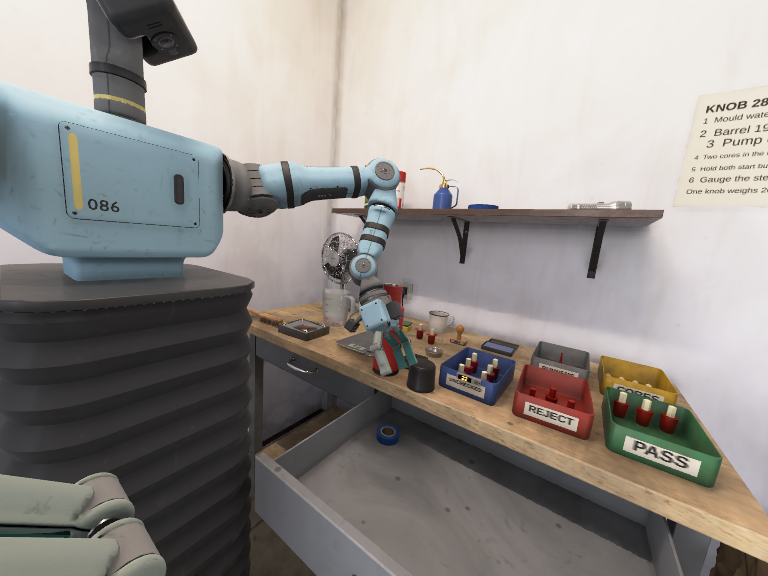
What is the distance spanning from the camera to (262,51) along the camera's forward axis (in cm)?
126.2

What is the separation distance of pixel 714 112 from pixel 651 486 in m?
1.04

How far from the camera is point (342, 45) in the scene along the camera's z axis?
1584 mm

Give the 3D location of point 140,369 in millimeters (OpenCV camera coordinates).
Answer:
(-336, 112, 395)

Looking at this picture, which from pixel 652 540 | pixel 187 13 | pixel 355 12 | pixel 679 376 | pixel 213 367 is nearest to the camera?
pixel 213 367

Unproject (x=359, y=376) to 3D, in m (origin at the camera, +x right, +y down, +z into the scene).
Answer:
(-0.071, 0.256, 0.830)

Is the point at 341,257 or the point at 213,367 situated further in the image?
the point at 341,257

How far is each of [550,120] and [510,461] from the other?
1152 mm

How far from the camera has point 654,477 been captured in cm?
50.5

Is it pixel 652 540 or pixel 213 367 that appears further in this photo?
pixel 652 540

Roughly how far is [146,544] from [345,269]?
1477 mm

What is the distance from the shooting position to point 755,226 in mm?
808

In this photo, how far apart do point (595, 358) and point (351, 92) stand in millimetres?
1721

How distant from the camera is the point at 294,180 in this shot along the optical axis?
1.992 ft

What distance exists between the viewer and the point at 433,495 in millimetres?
610

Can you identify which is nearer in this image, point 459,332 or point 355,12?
point 459,332

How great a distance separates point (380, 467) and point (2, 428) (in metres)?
0.61

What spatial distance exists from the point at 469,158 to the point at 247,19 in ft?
3.58

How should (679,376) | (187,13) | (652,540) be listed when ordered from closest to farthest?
(652,540)
(679,376)
(187,13)

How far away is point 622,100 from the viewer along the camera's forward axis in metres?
0.94

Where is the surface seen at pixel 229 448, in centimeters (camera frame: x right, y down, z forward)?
(-28.1, 29.2, 52.2)

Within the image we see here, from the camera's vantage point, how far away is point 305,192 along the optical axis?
632 mm

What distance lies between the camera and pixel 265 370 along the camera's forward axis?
1.54 m
